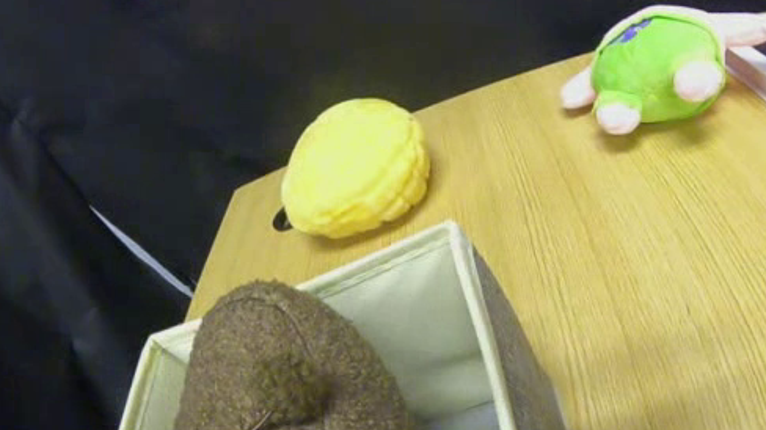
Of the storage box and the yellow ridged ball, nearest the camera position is the storage box.
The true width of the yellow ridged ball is 145 mm.
